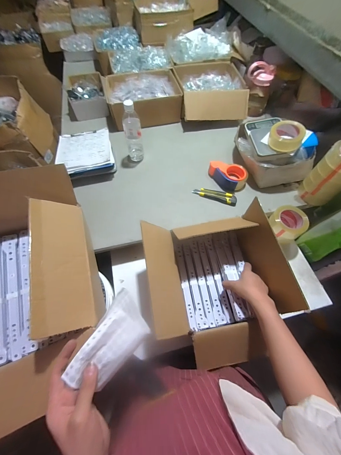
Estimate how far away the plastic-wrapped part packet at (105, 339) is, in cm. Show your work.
Edges: (133, 299), (71, 388)
Real size parallel to the image plane: about 18.2 cm
Size in the image = sqrt((133 - 71)^2 + (388 - 299)^2) = 108 px
Focal length: about 200 px
Depth = focal length * real size / size in the image = 200 * 18.2 / 108 = 33.7 cm
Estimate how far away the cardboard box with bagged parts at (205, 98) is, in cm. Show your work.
Edges: (182, 91), (249, 91)
Real size parallel to the image plane: about 33.3 cm
Size in the image = 249 - 182 = 67 px
Depth = focal length * real size / size in the image = 200 * 33.3 / 67 = 99.4 cm
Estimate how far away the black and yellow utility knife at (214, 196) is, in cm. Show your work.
Edges: (193, 189), (236, 202)
Real size parallel to the image plane: about 17.2 cm
Size in the image = sqrt((236 - 193)^2 + (202 - 189)^2) = 45 px
Depth = focal length * real size / size in the image = 200 * 17.2 / 45 = 76.4 cm
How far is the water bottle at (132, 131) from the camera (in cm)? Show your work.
Edges: (127, 99), (137, 163)
Real size parallel to the image plane: about 25.0 cm
Size in the image = sqrt((137 - 127)^2 + (163 - 99)^2) = 65 px
Depth = focal length * real size / size in the image = 200 * 25.0 / 65 = 76.9 cm
